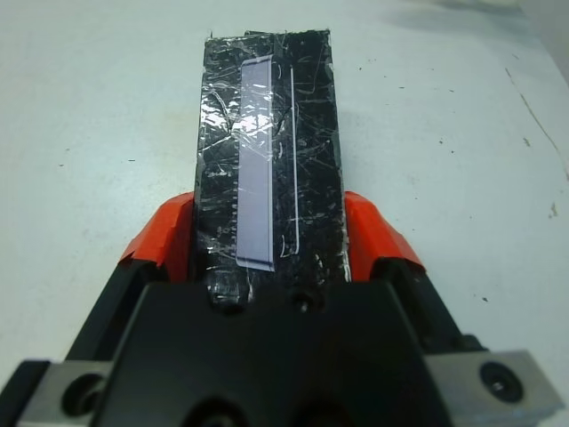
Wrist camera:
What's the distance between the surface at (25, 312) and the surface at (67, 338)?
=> From the surface at (25, 312) to the surface at (67, 338) it is 2.3 cm.
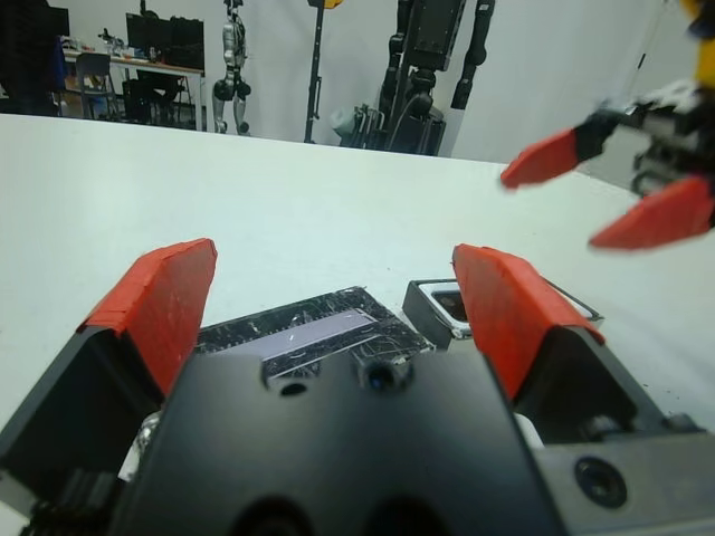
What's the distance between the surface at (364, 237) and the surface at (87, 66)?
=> From the surface at (364, 237) to the surface at (87, 66) it is 223.2 cm.
